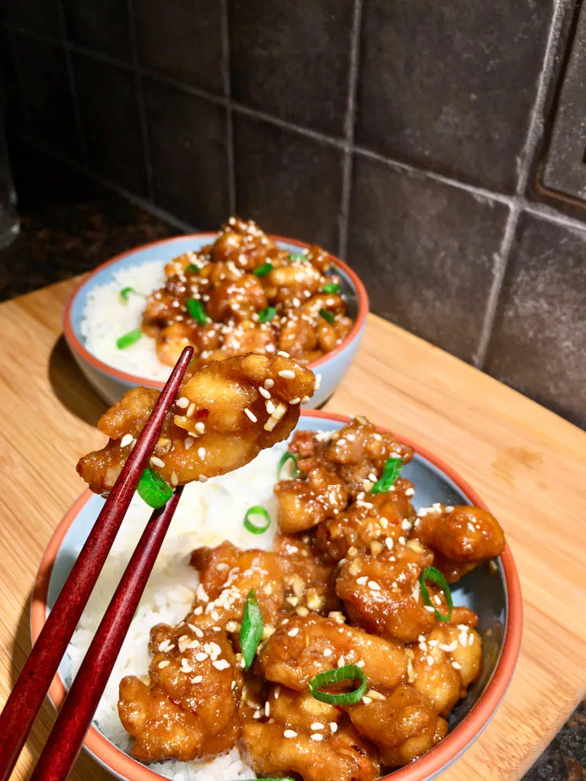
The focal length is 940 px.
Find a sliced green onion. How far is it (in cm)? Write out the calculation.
Pixel: (251, 628)
Edge pixels: (247, 670), (253, 589)
Size in the image = √((253 - 247)² + (670 - 589)²) = 81 px
True size ≈ 2.6 cm
Depth = focal length · true size / size in the image = 940 · 2.6 / 81 = 30.2 cm
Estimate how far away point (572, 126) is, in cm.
34.9
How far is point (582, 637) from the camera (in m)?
0.32
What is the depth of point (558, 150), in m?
0.36
